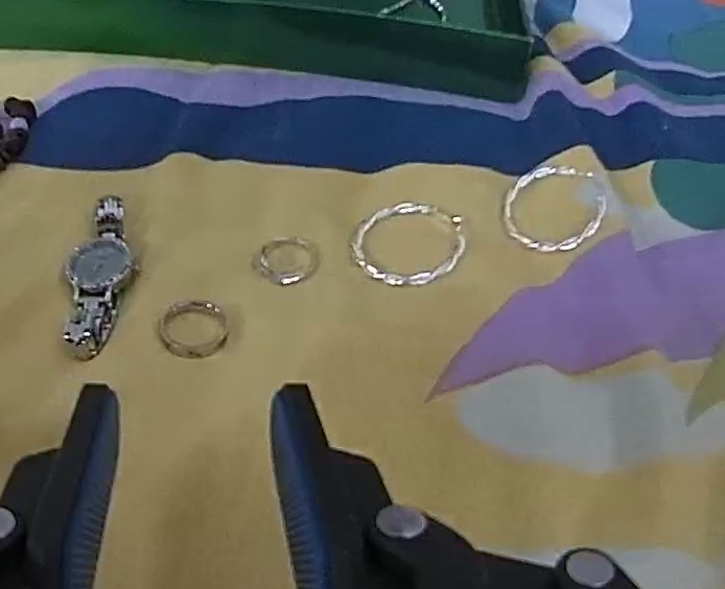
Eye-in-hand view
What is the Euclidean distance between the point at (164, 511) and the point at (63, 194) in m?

0.128 metres

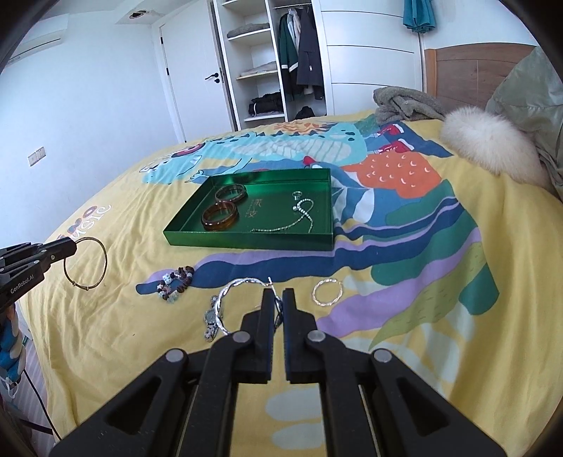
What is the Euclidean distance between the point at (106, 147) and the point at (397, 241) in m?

2.300 metres

